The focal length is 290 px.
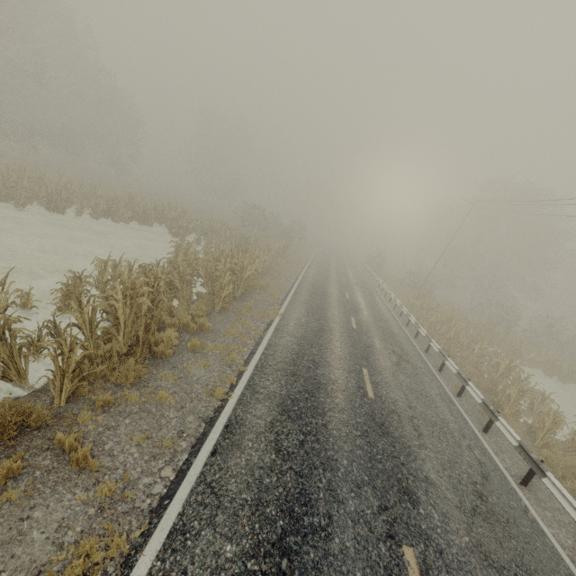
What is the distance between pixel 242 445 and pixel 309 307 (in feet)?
32.8

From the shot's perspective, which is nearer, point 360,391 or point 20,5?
point 360,391

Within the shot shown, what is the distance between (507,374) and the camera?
521 inches

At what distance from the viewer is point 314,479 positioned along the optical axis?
5.25 metres

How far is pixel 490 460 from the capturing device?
781cm

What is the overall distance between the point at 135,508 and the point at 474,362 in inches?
729

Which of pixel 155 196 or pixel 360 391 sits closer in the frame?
pixel 360 391

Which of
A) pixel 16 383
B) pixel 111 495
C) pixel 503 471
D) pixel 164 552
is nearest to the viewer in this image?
pixel 164 552

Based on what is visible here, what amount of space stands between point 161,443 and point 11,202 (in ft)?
63.7

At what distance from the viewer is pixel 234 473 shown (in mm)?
4895

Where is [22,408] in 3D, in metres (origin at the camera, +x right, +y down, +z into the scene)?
(-3.93, 1.78, 4.26)

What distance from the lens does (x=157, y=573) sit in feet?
11.2

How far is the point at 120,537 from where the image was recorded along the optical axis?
12.2ft

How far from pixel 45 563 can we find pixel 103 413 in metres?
2.33

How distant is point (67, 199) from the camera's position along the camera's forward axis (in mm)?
18938

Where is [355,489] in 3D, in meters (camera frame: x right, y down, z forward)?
(1.26, 3.73, 5.34)

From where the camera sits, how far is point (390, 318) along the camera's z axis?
19.0 meters

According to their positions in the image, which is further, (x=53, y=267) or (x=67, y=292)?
(x=53, y=267)

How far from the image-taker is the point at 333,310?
15820mm

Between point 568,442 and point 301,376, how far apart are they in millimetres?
10062

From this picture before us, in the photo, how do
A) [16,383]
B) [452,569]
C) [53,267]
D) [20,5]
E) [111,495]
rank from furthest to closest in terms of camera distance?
[20,5] → [53,267] → [16,383] → [452,569] → [111,495]

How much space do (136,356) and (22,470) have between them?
2869 millimetres
